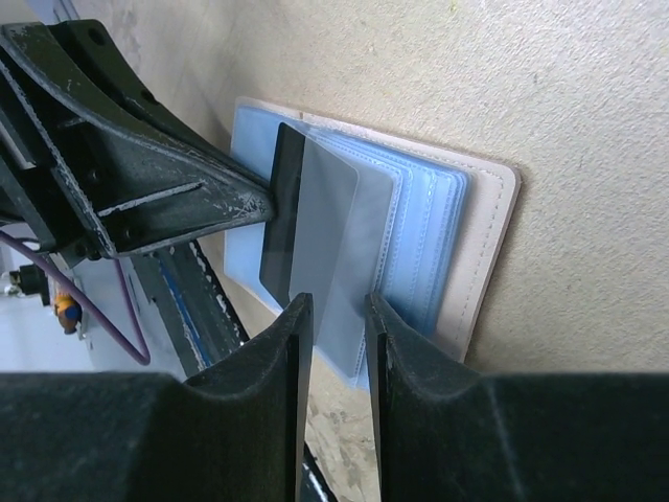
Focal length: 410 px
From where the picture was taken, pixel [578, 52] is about 9.7 centimetres away.
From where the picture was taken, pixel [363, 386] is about 16.7 centimetres away.
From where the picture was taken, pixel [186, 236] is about 19.2 centimetres away.
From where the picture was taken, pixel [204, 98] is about 25.2 centimetres away.
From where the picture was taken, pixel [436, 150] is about 13.1 centimetres away.
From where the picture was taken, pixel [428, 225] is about 12.7 centimetres away.
